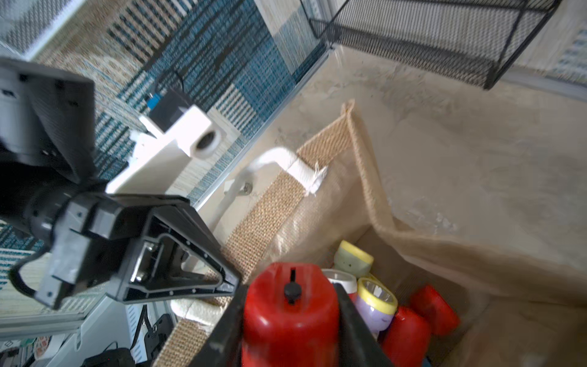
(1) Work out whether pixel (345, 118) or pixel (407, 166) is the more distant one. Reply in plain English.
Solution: The more distant is pixel (407, 166).
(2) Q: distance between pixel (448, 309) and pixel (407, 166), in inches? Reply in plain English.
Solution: Approximately 7.7 inches.
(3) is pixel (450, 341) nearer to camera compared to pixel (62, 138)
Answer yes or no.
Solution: No.
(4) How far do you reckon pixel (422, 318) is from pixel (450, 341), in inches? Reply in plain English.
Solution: About 2.1 inches, straight-line.
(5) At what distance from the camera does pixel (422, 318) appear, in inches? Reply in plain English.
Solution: 8.6 inches.
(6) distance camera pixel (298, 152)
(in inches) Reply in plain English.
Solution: Roughly 6.3 inches from the viewpoint.
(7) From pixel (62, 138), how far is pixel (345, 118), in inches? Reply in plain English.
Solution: It comes to 8.2 inches.
